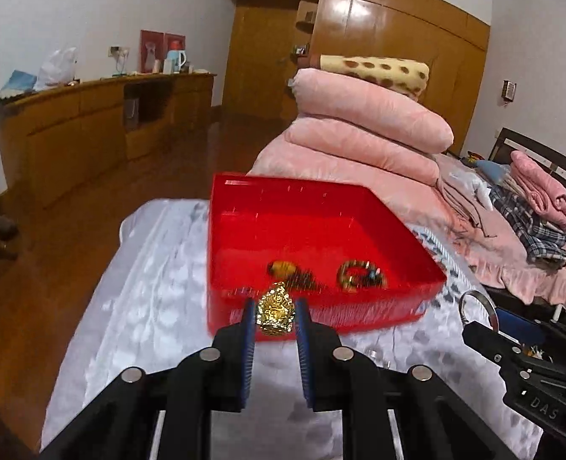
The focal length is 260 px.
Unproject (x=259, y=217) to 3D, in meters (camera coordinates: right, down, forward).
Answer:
(-0.036, -0.020, 0.402)

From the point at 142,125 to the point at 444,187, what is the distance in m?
2.014

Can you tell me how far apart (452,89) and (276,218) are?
3523 millimetres

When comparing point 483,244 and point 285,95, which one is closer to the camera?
point 483,244

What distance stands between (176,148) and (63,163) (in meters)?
1.049

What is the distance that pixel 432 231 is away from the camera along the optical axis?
479 millimetres

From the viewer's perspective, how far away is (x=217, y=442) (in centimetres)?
13.7

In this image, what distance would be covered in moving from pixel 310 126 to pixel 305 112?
0.080 m

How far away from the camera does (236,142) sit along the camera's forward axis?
7.620 ft

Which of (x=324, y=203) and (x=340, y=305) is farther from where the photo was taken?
(x=324, y=203)

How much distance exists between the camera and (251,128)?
2909 mm

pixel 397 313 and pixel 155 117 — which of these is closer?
pixel 397 313

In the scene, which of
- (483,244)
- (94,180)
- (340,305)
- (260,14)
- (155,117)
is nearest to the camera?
(340,305)

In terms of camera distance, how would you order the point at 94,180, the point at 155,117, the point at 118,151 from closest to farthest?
1. the point at 94,180
2. the point at 118,151
3. the point at 155,117

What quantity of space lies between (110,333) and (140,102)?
207.6 cm

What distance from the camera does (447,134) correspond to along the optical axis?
2.645ft

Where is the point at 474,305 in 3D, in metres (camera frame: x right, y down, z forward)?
(0.296, 0.113, 0.308)

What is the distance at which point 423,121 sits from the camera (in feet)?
2.633

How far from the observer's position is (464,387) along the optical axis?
19.3 centimetres

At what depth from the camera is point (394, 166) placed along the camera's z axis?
0.912 m

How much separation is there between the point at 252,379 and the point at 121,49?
243.6 cm

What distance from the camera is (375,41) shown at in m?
2.409

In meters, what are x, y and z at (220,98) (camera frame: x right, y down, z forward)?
(-0.937, -2.021, 3.552)
